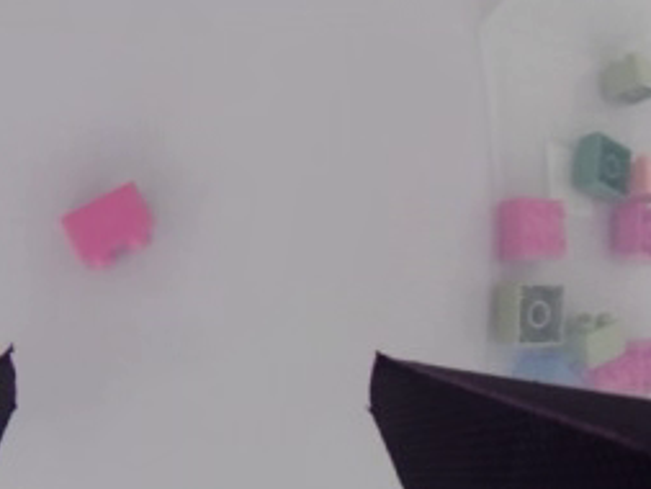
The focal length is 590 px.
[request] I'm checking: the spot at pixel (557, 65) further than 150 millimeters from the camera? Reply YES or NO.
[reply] YES
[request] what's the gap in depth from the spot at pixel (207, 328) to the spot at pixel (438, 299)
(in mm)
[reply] Approximately 43 millimeters.
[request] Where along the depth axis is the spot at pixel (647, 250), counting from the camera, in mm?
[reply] The spot at pixel (647, 250) sits about 190 millimeters away.
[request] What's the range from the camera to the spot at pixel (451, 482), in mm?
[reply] 81 millimeters from the camera.
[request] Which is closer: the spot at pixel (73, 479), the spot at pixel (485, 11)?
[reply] The nearer one is the spot at pixel (73, 479).
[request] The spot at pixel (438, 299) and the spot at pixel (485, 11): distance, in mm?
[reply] 169 millimeters
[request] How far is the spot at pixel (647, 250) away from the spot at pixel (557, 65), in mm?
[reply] Somewhere around 102 millimeters.
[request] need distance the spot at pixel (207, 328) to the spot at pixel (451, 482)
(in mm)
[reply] Straight line: 180 millimeters.
